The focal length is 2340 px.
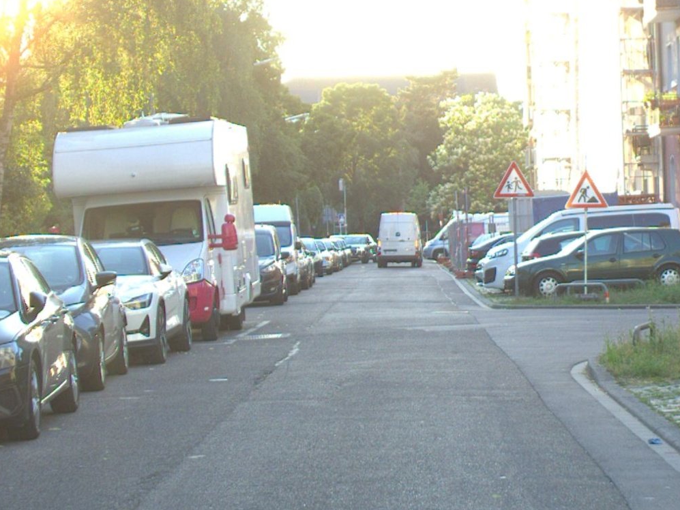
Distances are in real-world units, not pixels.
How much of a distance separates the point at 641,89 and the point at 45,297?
58843 mm

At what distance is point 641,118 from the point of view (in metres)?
76.4

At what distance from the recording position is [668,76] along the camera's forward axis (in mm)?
75572

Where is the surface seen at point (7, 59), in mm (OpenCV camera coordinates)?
(-6760, -3943, 47891)

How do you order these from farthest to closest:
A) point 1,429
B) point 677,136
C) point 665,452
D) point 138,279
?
point 677,136 > point 138,279 > point 1,429 > point 665,452

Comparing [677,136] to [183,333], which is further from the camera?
[677,136]

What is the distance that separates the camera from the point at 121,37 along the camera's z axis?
45715mm

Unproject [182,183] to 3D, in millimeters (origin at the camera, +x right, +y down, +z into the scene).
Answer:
(-2248, -1009, 33555)

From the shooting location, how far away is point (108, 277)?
907 inches

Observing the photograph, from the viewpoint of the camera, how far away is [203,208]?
34270 mm

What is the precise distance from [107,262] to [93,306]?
3414 millimetres

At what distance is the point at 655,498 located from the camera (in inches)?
500

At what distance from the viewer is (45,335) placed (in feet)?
56.3

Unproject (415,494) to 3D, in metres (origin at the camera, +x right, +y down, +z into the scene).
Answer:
(0.41, 1.30, 12.79)

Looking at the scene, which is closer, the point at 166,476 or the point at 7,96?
the point at 166,476

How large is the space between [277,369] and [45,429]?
648 centimetres

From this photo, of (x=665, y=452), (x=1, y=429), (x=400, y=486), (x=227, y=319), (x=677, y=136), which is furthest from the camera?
(x=677, y=136)

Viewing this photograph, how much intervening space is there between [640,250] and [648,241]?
26cm

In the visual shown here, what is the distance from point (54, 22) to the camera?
147 feet

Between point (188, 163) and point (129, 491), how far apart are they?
65.1ft

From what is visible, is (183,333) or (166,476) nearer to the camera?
(166,476)

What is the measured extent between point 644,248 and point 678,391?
93.2 ft

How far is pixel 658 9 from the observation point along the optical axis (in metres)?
79.5
